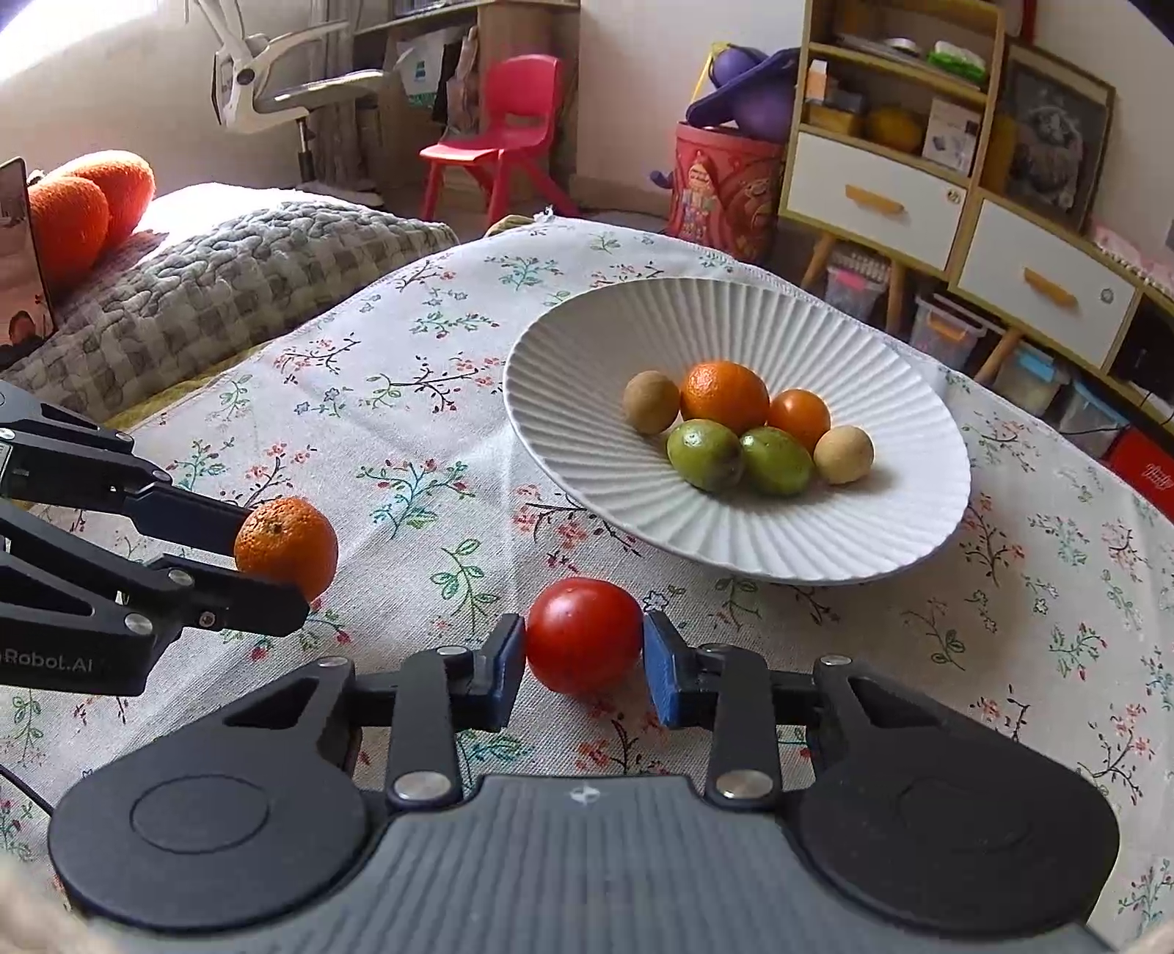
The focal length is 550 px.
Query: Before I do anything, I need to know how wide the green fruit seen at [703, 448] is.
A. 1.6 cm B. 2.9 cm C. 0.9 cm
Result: B
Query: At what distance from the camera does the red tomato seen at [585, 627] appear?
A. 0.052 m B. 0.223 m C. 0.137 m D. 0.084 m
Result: C
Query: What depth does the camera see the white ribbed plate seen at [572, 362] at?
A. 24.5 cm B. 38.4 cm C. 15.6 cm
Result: A
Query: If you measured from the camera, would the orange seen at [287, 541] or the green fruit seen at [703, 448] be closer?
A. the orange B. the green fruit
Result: A
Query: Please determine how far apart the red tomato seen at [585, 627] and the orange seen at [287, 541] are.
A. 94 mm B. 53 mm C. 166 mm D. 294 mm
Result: A
